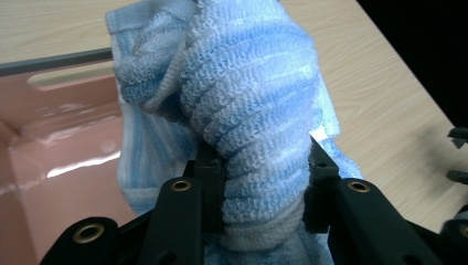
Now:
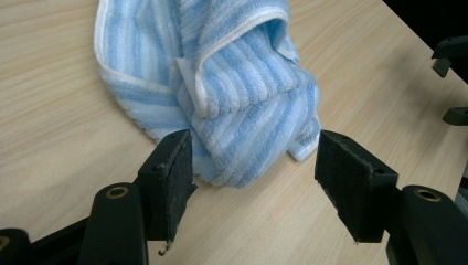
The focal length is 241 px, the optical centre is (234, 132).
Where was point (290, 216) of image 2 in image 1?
hidden
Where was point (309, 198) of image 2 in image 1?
hidden
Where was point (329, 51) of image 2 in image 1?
[378, 118]
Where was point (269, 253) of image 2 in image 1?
hidden
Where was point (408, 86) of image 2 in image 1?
[429, 150]
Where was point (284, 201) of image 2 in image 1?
hidden
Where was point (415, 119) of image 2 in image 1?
[429, 172]
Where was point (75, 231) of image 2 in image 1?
on the gripper
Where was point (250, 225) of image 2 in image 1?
hidden
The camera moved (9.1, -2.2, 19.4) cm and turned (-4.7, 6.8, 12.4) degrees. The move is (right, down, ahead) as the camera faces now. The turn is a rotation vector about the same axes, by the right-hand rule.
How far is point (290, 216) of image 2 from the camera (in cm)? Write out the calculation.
Same point in image 1: hidden, so can't triangulate
Depth by eye ≈ 18.0 cm
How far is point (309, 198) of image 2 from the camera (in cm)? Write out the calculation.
Same point in image 1: hidden, so can't triangulate
Depth by eye ≈ 19.1 cm
